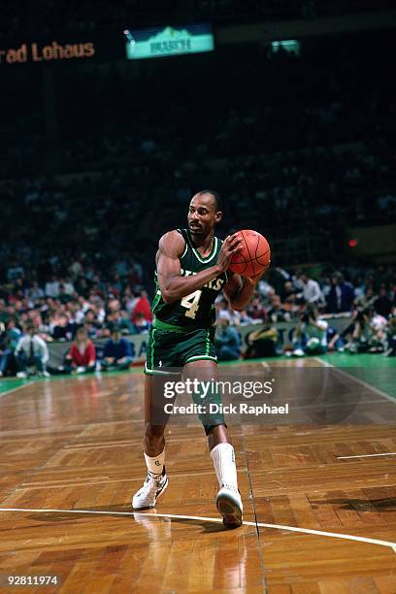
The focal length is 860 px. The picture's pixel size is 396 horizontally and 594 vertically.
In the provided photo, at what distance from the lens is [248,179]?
30.5 m

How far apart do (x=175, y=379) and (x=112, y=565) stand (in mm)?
1419

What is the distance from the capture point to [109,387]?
1475 centimetres

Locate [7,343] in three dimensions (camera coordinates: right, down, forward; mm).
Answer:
(-4258, 1029, 19250)

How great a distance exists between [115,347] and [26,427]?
335 inches

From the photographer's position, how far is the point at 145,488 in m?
5.43

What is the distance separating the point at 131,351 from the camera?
18.8 metres

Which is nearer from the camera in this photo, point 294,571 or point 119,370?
point 294,571

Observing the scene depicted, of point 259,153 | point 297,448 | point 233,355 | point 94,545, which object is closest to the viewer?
point 94,545

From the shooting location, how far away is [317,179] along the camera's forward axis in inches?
1174

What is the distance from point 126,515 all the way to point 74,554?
35.4 inches

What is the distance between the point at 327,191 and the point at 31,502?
24531mm

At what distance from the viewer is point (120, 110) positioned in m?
34.5

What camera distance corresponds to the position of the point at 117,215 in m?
30.4

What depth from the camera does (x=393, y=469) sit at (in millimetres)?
6086

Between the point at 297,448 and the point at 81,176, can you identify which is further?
the point at 81,176

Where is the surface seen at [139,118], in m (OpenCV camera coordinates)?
(-2.35, -7.13, 34.50)

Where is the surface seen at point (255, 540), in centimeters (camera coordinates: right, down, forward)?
(29, 124, 440)

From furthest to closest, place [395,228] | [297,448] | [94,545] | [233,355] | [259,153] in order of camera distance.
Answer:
1. [259,153]
2. [395,228]
3. [233,355]
4. [297,448]
5. [94,545]

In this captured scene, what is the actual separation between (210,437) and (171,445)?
3.20 metres

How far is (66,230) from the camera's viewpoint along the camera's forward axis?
30.2 metres

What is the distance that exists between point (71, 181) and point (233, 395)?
2065cm

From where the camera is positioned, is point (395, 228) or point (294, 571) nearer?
point (294, 571)
